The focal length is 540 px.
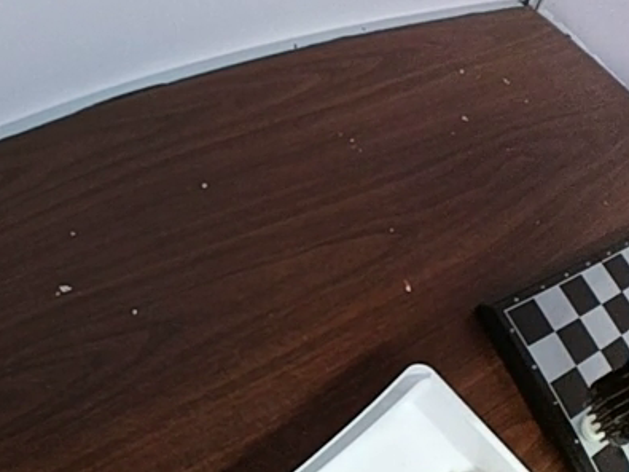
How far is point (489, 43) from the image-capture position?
643 millimetres

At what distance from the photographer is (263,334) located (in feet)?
1.18

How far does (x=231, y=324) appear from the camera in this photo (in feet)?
1.18

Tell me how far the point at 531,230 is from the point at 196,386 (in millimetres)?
318

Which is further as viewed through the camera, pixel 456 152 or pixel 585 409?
pixel 456 152

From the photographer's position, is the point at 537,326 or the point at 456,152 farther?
the point at 456,152

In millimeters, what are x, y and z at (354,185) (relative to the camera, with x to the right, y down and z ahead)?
(34, -42, 451)

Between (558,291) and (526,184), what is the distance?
0.13 meters

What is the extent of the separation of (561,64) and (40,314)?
0.68 meters

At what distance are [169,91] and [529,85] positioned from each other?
41.9 centimetres

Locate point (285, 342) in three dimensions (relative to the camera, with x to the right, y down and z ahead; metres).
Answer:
(-0.019, 0.072, 0.358)

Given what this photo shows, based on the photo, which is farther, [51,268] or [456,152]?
[456,152]

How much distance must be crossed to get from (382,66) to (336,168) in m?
0.17

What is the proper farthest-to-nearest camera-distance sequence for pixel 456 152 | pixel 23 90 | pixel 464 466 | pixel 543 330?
pixel 456 152, pixel 23 90, pixel 543 330, pixel 464 466

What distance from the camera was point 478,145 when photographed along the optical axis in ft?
1.69

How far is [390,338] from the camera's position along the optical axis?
374 millimetres

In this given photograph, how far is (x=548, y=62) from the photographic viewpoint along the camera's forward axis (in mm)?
647

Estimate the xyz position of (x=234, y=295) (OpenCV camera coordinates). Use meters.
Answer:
(-0.056, 0.042, 0.371)

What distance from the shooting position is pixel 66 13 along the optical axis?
402mm

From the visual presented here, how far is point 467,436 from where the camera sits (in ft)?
1.03

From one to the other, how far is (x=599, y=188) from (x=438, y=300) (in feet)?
0.85

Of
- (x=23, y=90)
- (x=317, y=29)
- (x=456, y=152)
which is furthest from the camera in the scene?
(x=317, y=29)

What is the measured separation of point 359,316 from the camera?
0.38m
